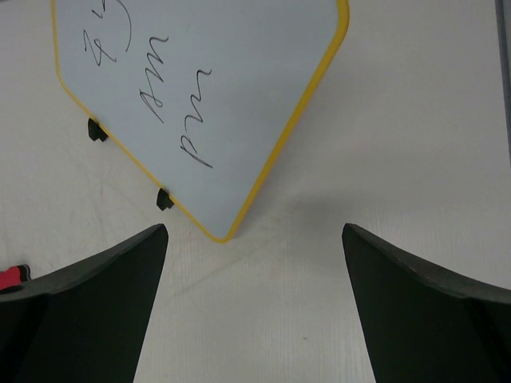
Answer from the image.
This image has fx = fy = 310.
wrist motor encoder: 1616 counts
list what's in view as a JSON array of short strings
["whiteboard with yellow edge and handwriting", "two small black objects at the board's edge", "red and black object at the left edge", "pale surface", "two dark gripper fingers"]
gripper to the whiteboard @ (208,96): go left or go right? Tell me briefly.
left
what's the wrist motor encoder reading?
The wrist motor encoder reads 1616 counts.
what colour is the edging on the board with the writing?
The edging is yellow.
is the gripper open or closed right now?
The gripper is open.
